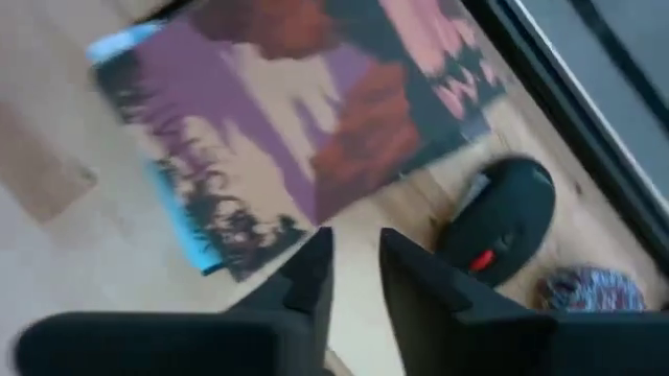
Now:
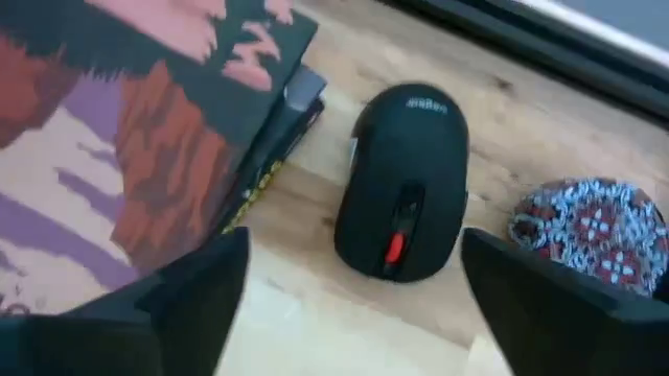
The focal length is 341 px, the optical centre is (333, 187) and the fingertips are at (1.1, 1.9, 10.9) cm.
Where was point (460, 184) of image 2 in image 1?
[540, 240]
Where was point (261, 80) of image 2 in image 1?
[456, 109]
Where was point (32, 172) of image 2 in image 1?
[276, 87]
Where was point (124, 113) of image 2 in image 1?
[361, 82]
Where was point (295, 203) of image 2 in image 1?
[416, 196]
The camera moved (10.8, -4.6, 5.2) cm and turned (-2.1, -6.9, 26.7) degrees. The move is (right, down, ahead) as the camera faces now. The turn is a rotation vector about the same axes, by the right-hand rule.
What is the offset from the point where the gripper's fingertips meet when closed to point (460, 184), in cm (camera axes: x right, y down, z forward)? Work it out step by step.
Same point in image 1: (540, 240)
Lens distortion: small
Corrected for the turn = (540, 240) rotated by (2.1, 6.9, -26.7) degrees = (599, 115)
Shift in x = 599 - 460 = 139 px
Pixels from centre = 599 - 333 = 266 px
Depth = (focal length * move right - pixels from centre * move ahead) / shift = (341 * 10.8 - 266 * 5.2) / 139 = (3682.8 - 1383.2) / 139 = 2299.6 / 139 = 16.5 cm
Right of the camera = (x - centre x) * depth / focal length = (460 - 333) * 16.5 / 341 = 6.1 cm
Down from the camera = (y - centre y) * depth / focal length = (184 - 187) * 16.5 / 341 = -0.1 cm
From the fingertips = (right, down, depth) - fingertips = (6.1, -0.1, 16.5) - (1.1, 1.9, 10.9) = (5.0, -2.0, 5.6) cm
Between the fingers? no
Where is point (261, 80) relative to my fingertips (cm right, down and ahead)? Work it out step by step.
Same point in image 1: (456, 109)
Lens distortion: small
Corrected for the turn = (456, 109) rotated by (2.1, 6.9, -26.7) degrees = (450, 33)
Shift in x = 450 - 261 = 189 px
Pixels from centre = 450 - 333 = 117 px
Depth = (focal length * move right - pixels from centre * move ahead) / shift = (341 * 10.8 - 117 * 5.2) / 189 = (3682.8 - 608.4) / 189 = 3074.4 / 189 = 16.3 cm
Right of the camera = (x - centre x) * depth / focal length = (261 - 333) * 16.3 / 341 = -3.4 cm
Down from the camera = (y - centre y) * depth / focal length = (80 - 187) * 16.3 / 341 = -5.1 cm
From the fingertips = (right, down, depth) - fingertips = (-3.4, -5.1, 16.3) - (1.1, 1.9, 10.9) = (-4.5, -7.0, 5.4) cm
Between the fingers? no
